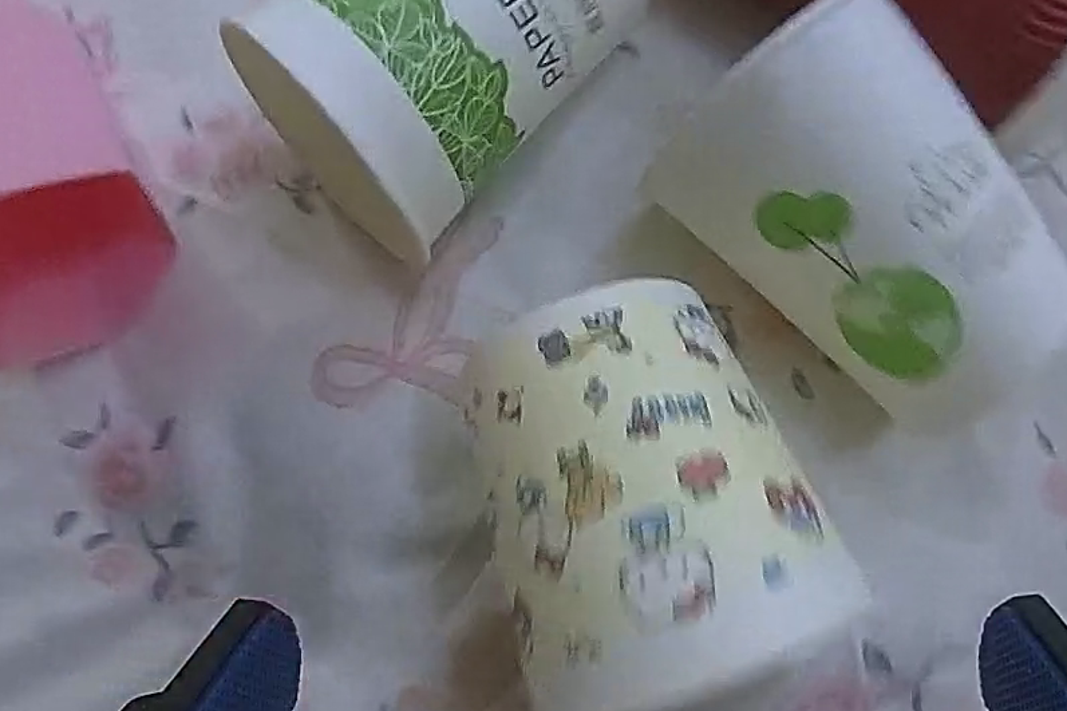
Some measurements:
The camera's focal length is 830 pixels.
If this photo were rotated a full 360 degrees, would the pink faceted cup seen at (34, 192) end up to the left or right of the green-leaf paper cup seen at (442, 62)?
Left.

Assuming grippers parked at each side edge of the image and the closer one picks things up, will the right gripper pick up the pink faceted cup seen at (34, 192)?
No.

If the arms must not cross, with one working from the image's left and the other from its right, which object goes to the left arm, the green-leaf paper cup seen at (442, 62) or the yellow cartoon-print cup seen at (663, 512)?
The green-leaf paper cup.

